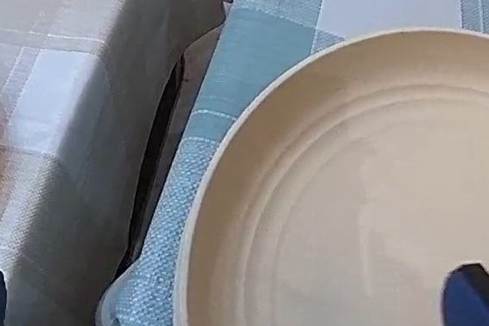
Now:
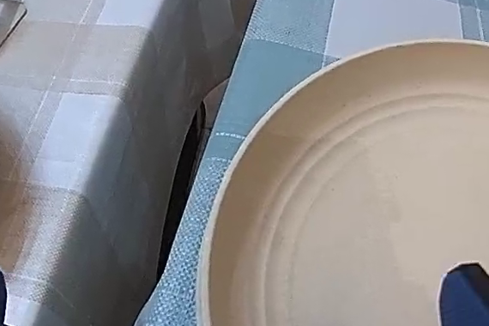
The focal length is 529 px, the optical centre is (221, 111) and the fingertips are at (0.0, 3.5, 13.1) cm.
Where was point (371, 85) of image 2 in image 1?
[369, 70]
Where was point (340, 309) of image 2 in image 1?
[324, 306]
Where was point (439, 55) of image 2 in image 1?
[442, 44]
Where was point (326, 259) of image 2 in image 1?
[313, 252]
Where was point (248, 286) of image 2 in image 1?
[229, 278]
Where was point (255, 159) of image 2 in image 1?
[244, 144]
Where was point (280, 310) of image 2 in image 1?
[262, 305]
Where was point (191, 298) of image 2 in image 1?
[168, 289]
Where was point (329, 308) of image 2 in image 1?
[313, 305]
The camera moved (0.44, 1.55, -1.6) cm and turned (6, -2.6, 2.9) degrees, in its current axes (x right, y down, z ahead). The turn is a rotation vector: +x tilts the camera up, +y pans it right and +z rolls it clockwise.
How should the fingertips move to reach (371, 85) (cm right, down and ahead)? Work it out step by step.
In image 1: (369, 70)
Lens distortion: small
With the camera's turn undone = (369, 70) rotated by (-6, 2.6, -2.9) degrees = (394, 117)
Shift in y = 117 - 85 = 32 px
Pixels from centre = 117 - 111 = 6 px
Depth = (focal length * move down - pixels from centre * move ahead) / shift = (529 * 1.55 - 6 * (-1.6)) / 32 = (819.95 - (-9.6)) / 32 = 829.55 / 32 = 25.9 cm
Right of the camera: about 7.5 cm
Down from the camera: about -1.3 cm
From the fingertips = (right, down, depth) - fingertips = (7.5, -1.3, 25.9) - (0.0, 3.5, 13.1) = (7.5, -4.8, 12.8) cm
Between the fingers? no
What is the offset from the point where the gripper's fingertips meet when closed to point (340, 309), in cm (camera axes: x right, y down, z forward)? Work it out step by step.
In image 1: (324, 306)
Lens distortion: noticeable, but triangulation still works here
With the camera's turn undone = (324, 306) rotated by (-6, 2.6, -2.9) degrees = (366, 368)
Shift in y = 368 - 309 = 59 px
Pixels from centre = 368 - 111 = 257 px
Depth = (focal length * move down - pixels from centre * move ahead) / shift = (529 * 1.55 - 257 * (-1.6)) / 59 = (819.95 - (-411.2)) / 59 = 1231.15 / 59 = 20.9 cm
Right of the camera: about 5.0 cm
Down from the camera: about 8.4 cm
From the fingertips = (right, down, depth) - fingertips = (5.0, 8.4, 20.9) - (0.0, 3.5, 13.1) = (5.0, 4.9, 7.8) cm
Between the fingers? no
